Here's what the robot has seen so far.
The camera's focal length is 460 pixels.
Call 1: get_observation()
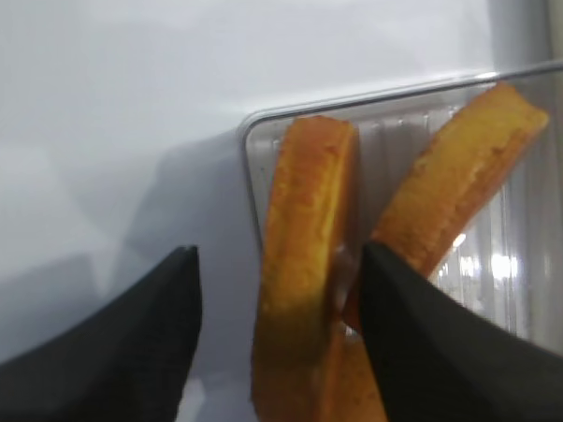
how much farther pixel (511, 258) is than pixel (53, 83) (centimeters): 4.3
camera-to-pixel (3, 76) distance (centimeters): 17.0
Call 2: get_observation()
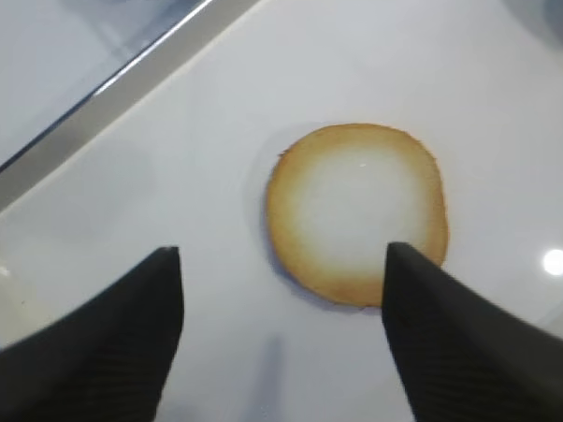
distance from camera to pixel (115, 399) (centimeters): 8.0
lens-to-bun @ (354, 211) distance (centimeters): 23.2
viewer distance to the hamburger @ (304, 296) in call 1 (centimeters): 10.7
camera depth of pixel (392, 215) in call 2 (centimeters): 23.4
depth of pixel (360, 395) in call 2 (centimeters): 25.8
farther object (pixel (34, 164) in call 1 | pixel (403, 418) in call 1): pixel (34, 164) in call 1
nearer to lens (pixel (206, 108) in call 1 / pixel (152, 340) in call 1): pixel (152, 340) in call 1
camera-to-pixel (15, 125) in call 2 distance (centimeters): 24.9
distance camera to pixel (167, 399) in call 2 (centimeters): 25.7
